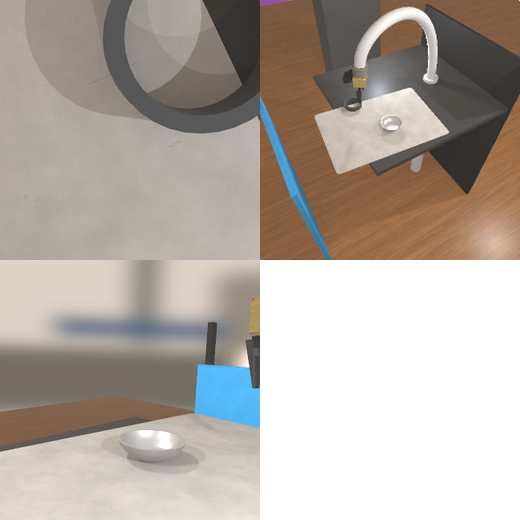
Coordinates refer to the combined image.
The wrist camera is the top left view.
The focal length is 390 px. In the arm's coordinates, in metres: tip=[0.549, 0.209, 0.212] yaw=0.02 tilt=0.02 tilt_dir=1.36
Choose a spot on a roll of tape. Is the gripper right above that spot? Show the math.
Roll of tape: at (239, 103)
Going straight down, the gripper lands at: (83, 146)
Error right in the image ≈ 0.077 m
Error up in the image ≈ 0.027 m
Image right, in the arm's axes = (cos(yaw), sin(yaw)) = (cos(0.02), sin(0.02)) = (1.000, 0.020)
Image up, in the arm's axes = (-sin(yaw), cos(yaw)) = (-0.020, 1.000)
Move = error right * image right + error up * image up = 0.077 * (1.000, 0.020) + 0.027 * (-0.020, 1.000) = (0.076, 0.029) m
Goal = tip + move = (0.549, 0.209) + (0.076, 0.029) = (0.625, 0.238) m
Distance to move = sqrt(0.076^2 + 0.029^2) = 0.081 m
Lined up (within 0.02 m)? 0.081 >= 0.02, so no
